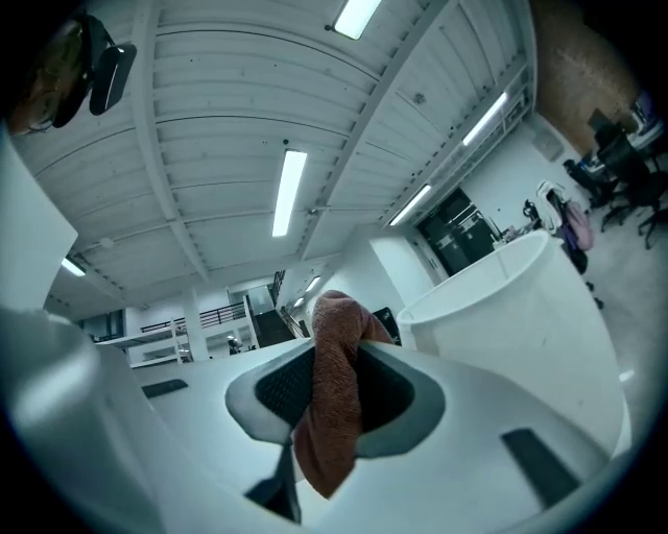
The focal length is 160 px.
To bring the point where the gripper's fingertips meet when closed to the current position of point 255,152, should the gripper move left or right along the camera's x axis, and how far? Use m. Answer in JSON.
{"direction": "left", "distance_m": 0.853}

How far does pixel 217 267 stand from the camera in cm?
275.6

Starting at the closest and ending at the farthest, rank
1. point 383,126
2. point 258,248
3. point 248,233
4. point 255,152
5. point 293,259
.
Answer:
1. point 255,152
2. point 383,126
3. point 248,233
4. point 258,248
5. point 293,259

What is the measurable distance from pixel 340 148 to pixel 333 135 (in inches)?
9.20

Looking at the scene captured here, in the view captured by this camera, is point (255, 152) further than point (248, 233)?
No

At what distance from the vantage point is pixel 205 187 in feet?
4.600

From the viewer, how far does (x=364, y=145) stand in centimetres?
188.2

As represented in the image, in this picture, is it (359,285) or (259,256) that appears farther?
(359,285)

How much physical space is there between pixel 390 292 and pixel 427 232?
2.757m

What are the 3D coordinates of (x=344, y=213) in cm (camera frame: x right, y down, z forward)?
(19.1, -101.0, 310.1)

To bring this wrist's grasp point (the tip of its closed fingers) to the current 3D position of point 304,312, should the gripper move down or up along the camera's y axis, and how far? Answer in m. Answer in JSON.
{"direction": "down", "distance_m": 1.859}

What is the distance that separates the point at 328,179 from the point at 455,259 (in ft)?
14.048

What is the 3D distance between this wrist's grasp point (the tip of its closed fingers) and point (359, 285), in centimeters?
399.3

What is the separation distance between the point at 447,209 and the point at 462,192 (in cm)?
65.8

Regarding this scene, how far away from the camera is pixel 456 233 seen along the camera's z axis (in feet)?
12.749

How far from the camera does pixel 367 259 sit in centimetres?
365.6

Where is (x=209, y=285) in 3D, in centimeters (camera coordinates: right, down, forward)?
(-250.7, 43.9, 264.0)

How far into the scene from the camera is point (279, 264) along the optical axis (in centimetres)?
344.9

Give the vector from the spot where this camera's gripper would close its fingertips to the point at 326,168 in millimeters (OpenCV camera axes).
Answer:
(-121, -1360, 1877)

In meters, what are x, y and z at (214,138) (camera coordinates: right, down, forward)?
(-1.146, -1.187, 1.037)

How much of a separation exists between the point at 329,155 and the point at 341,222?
5.346ft

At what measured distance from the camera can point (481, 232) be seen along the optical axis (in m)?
3.324

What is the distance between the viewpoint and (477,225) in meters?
3.385

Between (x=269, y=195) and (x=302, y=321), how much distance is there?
3.992 m

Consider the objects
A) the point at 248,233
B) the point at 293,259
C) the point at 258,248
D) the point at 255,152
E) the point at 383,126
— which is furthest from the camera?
the point at 293,259

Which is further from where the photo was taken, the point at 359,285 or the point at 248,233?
the point at 359,285

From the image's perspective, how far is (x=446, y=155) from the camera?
234.3 cm
